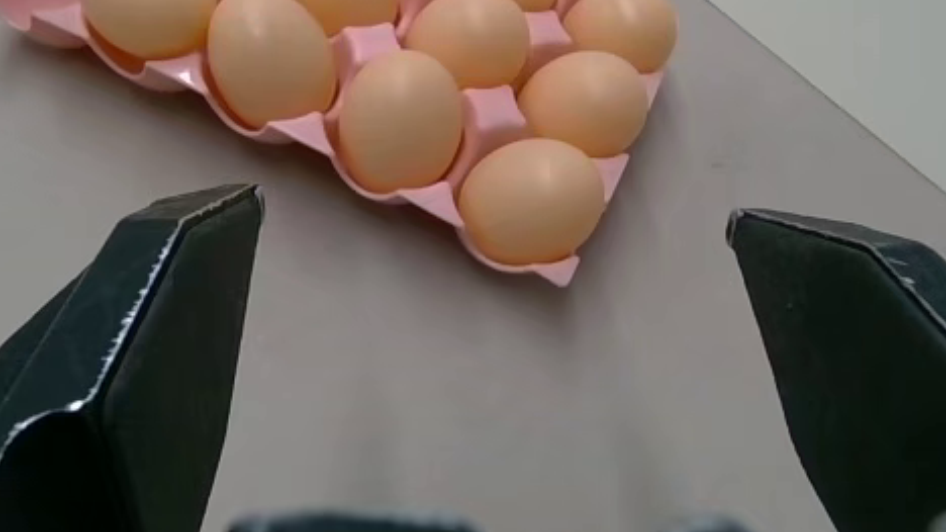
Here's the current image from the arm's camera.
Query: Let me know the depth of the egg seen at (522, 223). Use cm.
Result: Estimated at 23.6 centimeters.
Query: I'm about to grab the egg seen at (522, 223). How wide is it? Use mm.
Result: About 43 millimeters, judging by the image.
